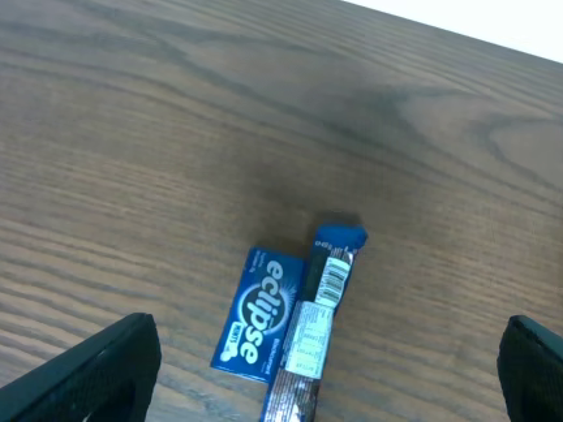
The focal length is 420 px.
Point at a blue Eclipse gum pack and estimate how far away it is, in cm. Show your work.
Pixel: (249, 348)
Opposite edges: (241, 376), (278, 253)
Size in the image = √((278 − 241)² + (376 − 253)²) = 128 px
Physical size ≈ 7.5 cm
Depth = focal length × physical size / size in the image = 420 × 7.5 / 128 = 24.6 cm
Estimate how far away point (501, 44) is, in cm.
39.6
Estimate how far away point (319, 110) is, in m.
0.345
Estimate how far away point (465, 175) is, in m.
0.339
